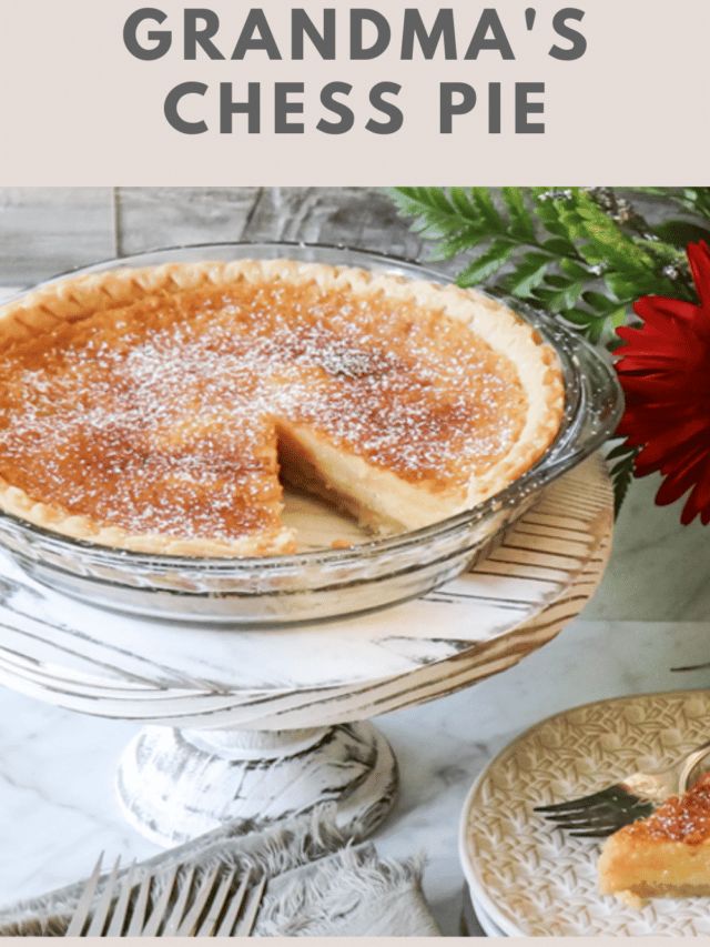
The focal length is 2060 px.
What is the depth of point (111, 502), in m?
0.853
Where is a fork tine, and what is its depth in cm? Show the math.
Location: (580, 802)
Endpoints: (534, 811), (625, 789)
Span in pixels = √((625 − 534)² + (811 − 789)²) = 94 px
Actual span ≈ 3.8 cm
Depth = focal length × actual span / span in pixels = 2060 × 3.8 / 94 = 83.3 cm
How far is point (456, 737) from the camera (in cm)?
93.8
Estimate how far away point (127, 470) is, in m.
0.874
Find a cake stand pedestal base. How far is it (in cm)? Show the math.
Location: (253, 778)
Endpoints: (118, 785), (395, 772)
Span in pixels = √((395 − 118)² + (785 − 772)²) = 277 px
Actual span ≈ 12.0 cm
Depth = focal length × actual span / span in pixels = 2060 × 12.0 / 277 = 89.2 cm
